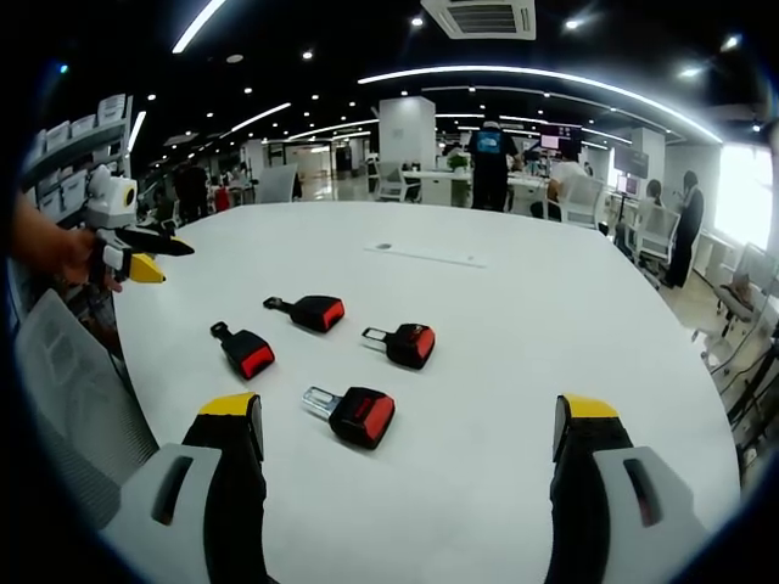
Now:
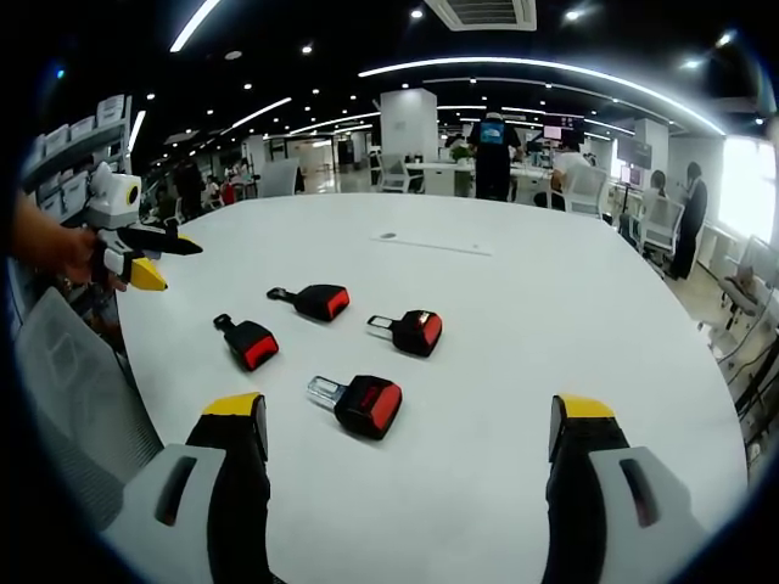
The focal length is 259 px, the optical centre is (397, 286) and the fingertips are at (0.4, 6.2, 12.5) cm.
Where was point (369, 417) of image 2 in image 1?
[362, 428]
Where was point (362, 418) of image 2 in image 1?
[356, 429]
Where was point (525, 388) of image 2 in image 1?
[517, 399]
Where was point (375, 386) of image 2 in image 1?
[369, 397]
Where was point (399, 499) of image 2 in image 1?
[392, 506]
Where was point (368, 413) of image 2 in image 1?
[361, 423]
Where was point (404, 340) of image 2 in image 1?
[398, 352]
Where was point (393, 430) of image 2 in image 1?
[386, 440]
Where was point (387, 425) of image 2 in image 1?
[380, 435]
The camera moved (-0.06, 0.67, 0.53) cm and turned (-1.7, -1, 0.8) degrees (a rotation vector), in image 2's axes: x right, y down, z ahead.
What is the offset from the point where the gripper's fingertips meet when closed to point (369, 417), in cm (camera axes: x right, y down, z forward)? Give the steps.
In image 1: (362, 428)
Lens distortion: too large to triangulate
Estimated depth: about 18.9 cm
Right of the camera: about -2.3 cm
Down from the camera: about 10.6 cm
Offset = (right, down, depth) - fingertips = (-2.3, 10.6, 18.9) - (0.4, 6.2, 12.5) = (-2.7, 4.4, 6.4) cm
Between the fingers? no
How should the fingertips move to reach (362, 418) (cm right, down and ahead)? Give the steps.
In image 1: (356, 429)
Lens distortion: too large to triangulate
Estimated depth: about 19.0 cm
Right of the camera: about -2.8 cm
Down from the camera: about 10.8 cm
Offset = (right, down, depth) - fingertips = (-2.8, 10.8, 19.0) - (0.4, 6.2, 12.5) = (-3.2, 4.6, 6.5) cm
Between the fingers? no
